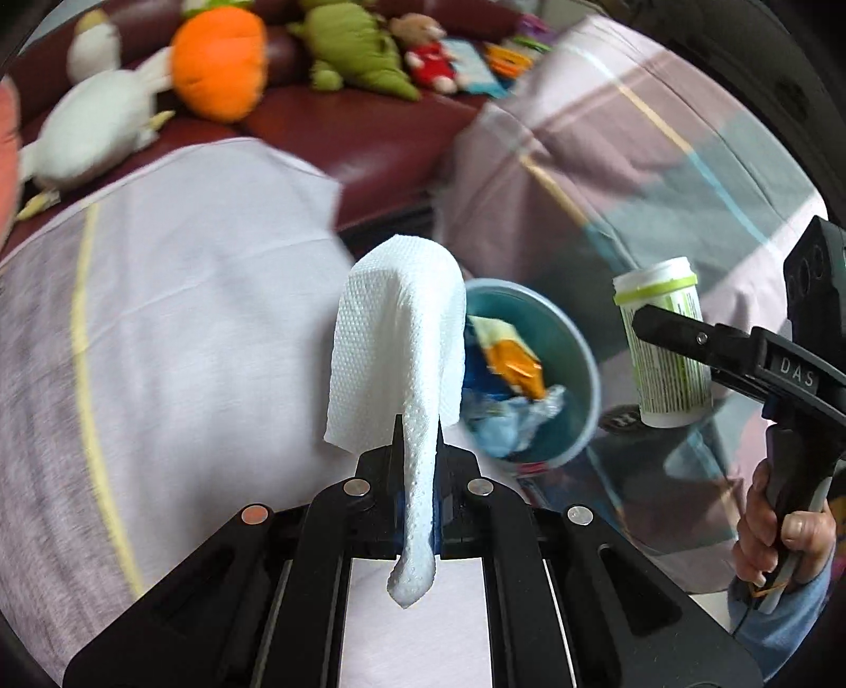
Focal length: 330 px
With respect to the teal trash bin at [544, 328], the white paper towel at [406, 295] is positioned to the left in the frame.
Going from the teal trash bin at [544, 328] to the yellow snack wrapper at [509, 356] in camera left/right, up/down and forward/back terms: 59 mm to the left, 36 mm down and 27 mm back.
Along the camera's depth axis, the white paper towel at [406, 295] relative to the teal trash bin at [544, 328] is closer.
